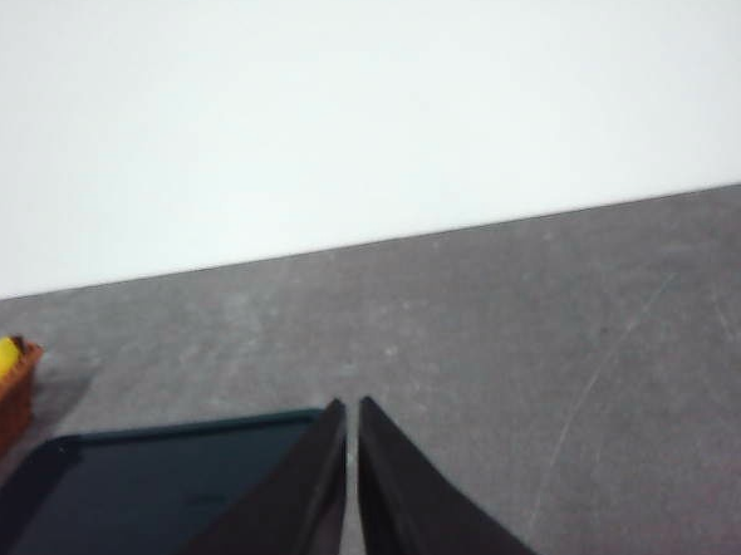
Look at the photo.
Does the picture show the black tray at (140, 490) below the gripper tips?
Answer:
yes
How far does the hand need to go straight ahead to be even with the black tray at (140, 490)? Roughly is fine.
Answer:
23cm
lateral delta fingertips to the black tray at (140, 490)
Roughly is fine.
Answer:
16cm to the left
